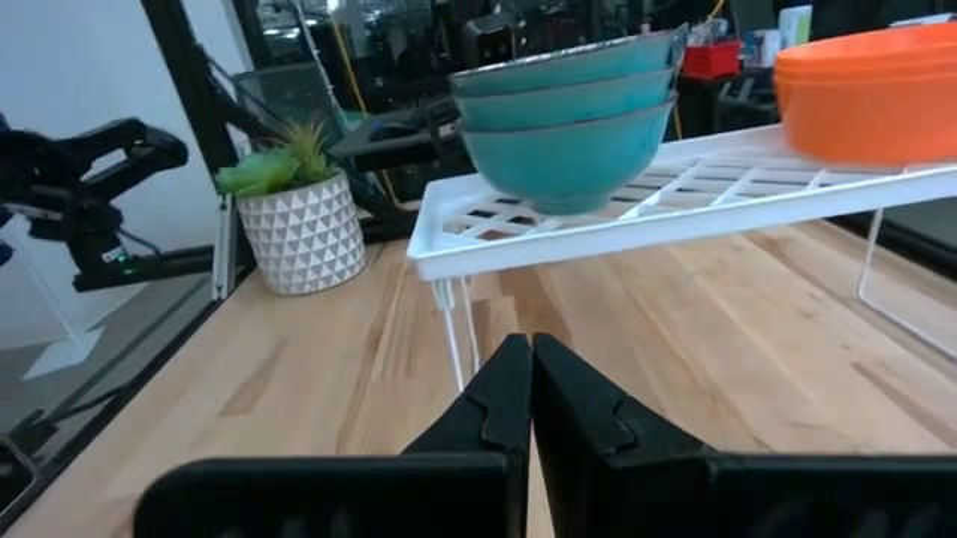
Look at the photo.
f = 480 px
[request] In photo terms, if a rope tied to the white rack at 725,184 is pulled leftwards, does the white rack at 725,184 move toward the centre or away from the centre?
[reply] Toward the centre.
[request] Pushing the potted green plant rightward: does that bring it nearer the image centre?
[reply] Yes.
